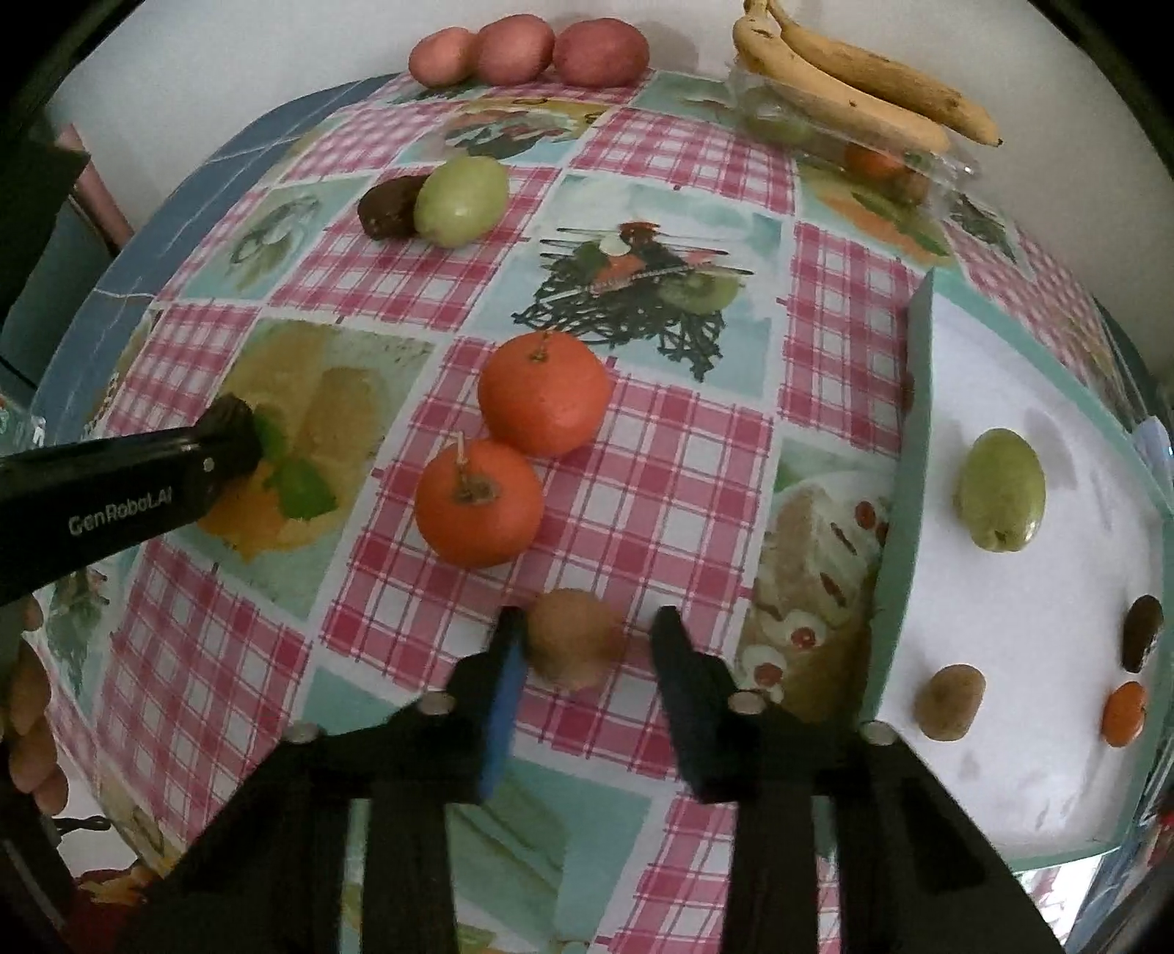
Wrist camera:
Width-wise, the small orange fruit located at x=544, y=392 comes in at 3.8 centimetres.
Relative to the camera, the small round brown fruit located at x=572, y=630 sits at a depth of 10.7 centimetres.
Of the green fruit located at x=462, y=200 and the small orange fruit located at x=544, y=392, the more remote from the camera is the green fruit.
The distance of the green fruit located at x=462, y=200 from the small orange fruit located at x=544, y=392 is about 11.3 centimetres.
